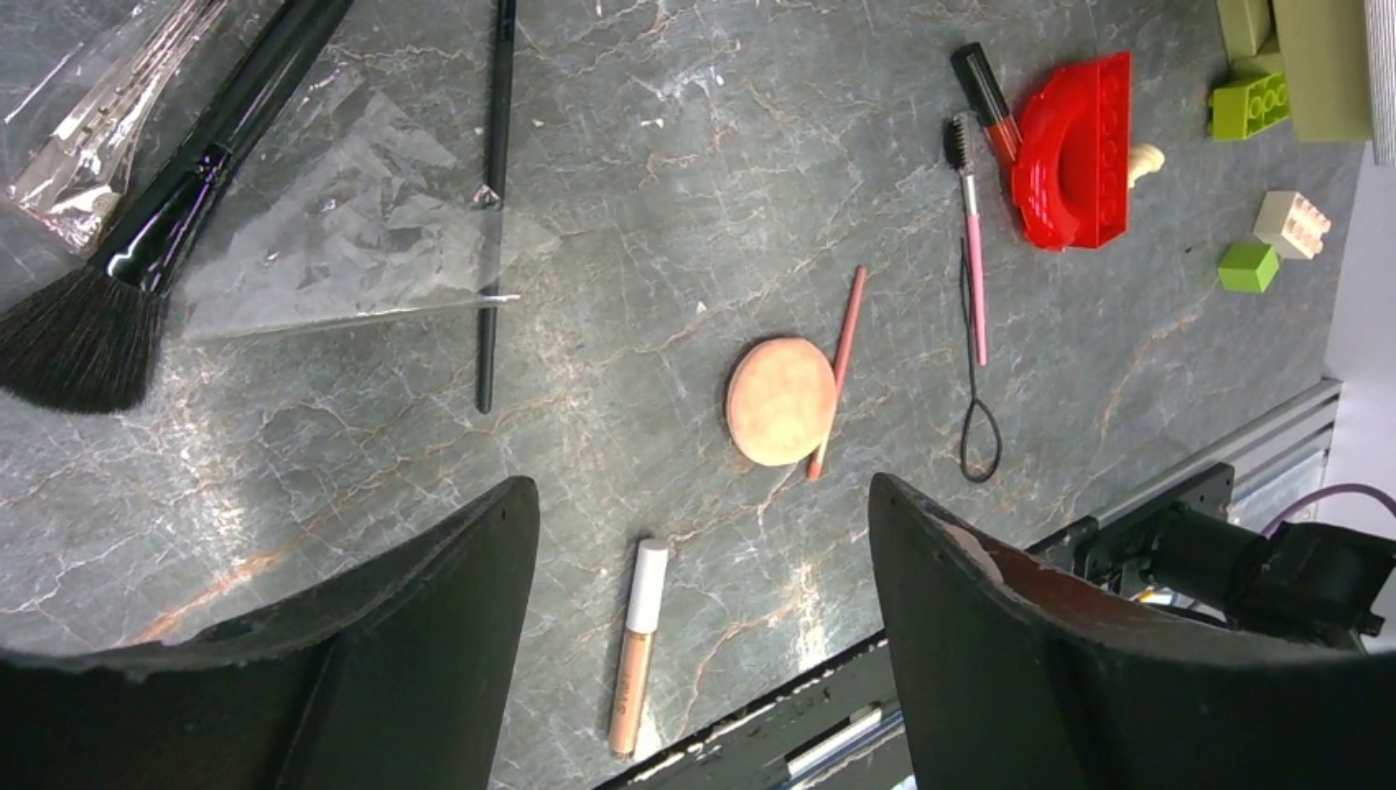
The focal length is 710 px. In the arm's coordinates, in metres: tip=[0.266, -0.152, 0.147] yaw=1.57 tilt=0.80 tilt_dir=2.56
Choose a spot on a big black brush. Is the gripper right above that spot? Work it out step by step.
Big black brush: at (79, 333)
Spot straight below the gripper: (520, 371)
Gap right in the image ≈ -0.121 m
Gap up in the image ≈ 0.027 m
Image right, in the arm's axes = (cos(yaw), sin(yaw)) = (cos(1.57), sin(1.57)) = (0.001, 1.000)
Image up, in the arm's axes = (-sin(yaw), cos(yaw)) = (-1.000, 0.001)
Move = gap right × image right + gap up × image up = -0.121 × (0.001, 1.000) + 0.027 × (-1.000, 0.001) = (-0.027, -0.121) m
Target = tip + move = (0.266, -0.152) + (-0.027, -0.121) = (0.239, -0.273) m
Distance to move = √((-0.027)² + (-0.121)²) = 0.124 m
Lined up (within 0.02 m)? 0.124 ≥ 0.02, so no
